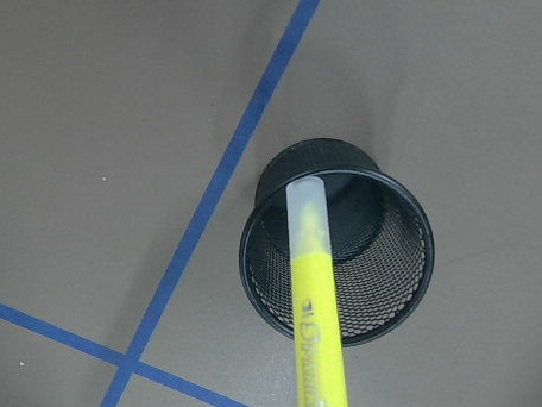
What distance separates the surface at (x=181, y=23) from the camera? 314 mm
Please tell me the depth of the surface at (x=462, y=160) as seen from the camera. 333 mm
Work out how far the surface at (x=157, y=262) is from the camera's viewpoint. 353 mm
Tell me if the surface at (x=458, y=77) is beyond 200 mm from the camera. yes
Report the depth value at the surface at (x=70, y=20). 314 mm
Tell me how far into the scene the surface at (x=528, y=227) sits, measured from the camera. 344 mm
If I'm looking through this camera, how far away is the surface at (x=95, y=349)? 370 mm
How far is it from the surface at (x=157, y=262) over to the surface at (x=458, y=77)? 215 mm
